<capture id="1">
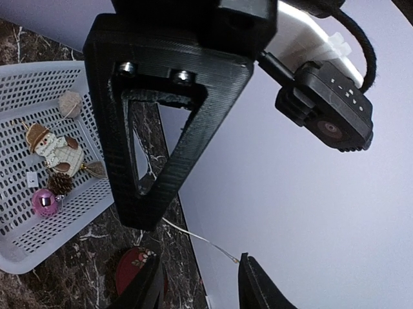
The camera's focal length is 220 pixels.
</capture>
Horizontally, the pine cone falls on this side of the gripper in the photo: left
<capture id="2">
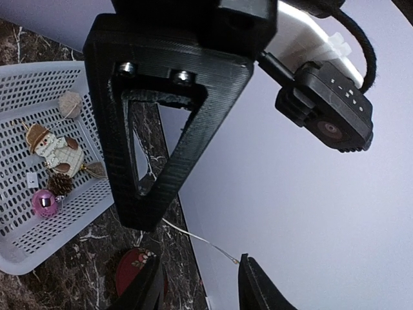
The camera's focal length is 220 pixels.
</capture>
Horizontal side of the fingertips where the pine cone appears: left
